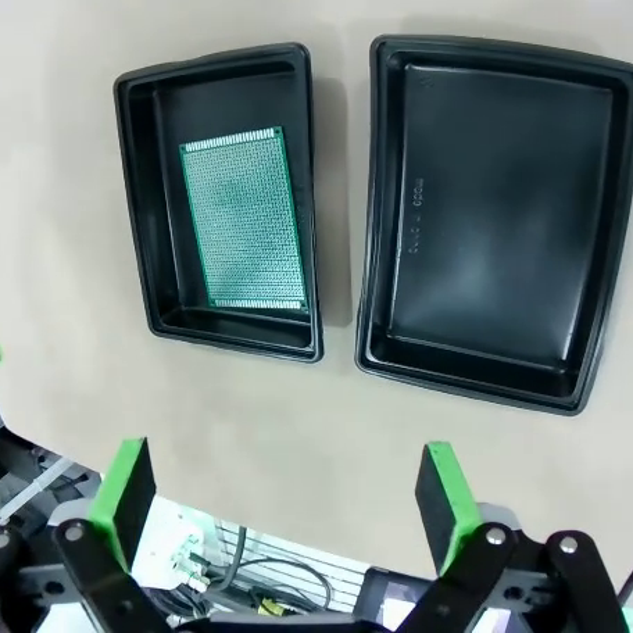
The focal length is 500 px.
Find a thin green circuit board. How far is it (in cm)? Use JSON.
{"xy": [236, 174], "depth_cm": 31.9}
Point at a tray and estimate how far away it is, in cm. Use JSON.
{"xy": [507, 143], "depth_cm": 23.6}
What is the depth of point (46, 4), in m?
0.333
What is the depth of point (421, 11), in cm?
22.9
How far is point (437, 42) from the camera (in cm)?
20.8
